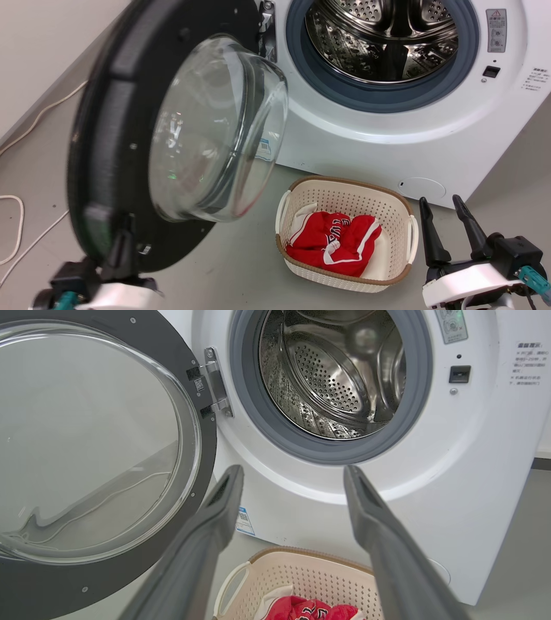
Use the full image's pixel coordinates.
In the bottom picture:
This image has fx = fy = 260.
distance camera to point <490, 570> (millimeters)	423
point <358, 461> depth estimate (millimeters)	452
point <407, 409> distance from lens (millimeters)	363
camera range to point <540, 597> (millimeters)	488
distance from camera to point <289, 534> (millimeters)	658
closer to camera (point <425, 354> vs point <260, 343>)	point <425, 354>
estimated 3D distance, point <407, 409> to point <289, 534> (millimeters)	424
